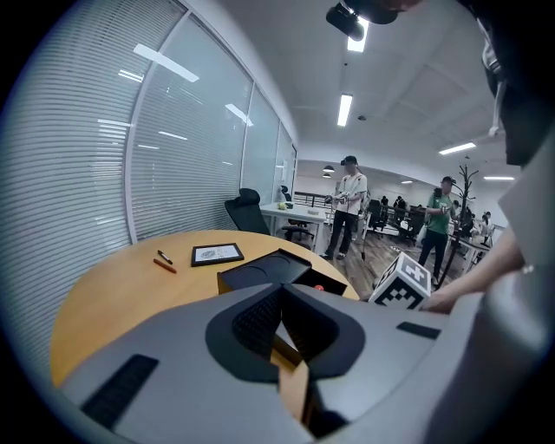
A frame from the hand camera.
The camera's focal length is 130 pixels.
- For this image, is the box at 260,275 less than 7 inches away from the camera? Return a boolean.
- False
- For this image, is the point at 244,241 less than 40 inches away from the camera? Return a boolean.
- True
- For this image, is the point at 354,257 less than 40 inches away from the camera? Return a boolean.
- False
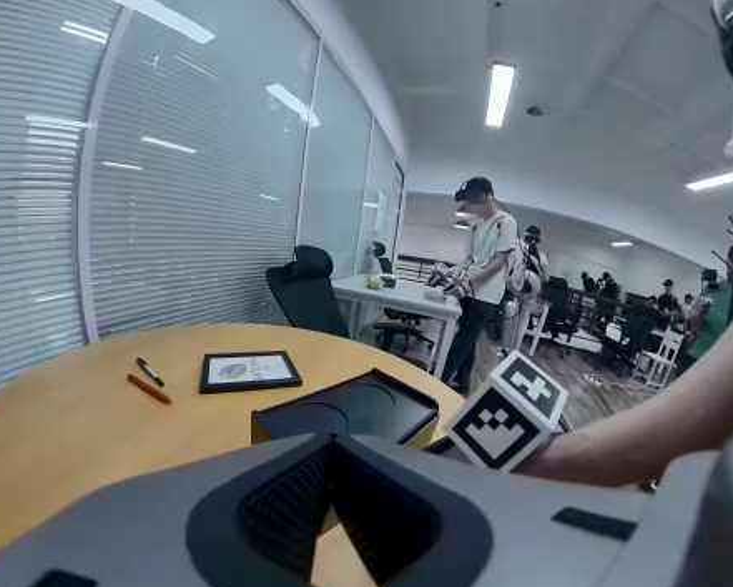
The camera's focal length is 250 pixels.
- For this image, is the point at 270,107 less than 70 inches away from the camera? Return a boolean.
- True
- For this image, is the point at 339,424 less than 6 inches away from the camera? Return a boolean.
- False
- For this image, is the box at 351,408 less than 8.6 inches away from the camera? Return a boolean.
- False
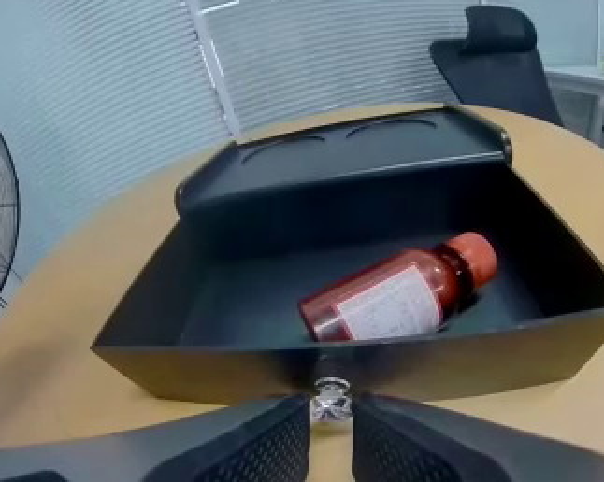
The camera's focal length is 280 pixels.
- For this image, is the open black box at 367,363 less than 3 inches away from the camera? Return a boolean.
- False
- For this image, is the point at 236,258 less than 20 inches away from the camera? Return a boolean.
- True
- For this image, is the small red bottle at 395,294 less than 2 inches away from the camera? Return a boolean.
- False
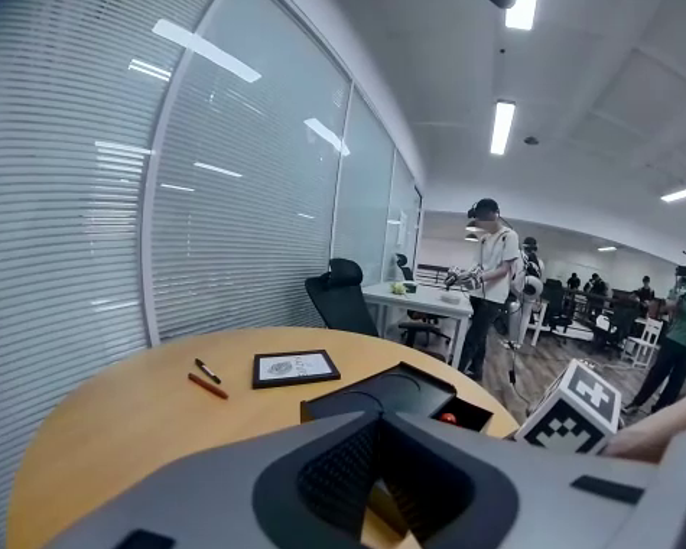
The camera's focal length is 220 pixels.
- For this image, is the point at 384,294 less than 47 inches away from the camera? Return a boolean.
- False
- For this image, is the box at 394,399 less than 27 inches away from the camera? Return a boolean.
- True
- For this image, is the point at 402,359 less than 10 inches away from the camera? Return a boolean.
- False
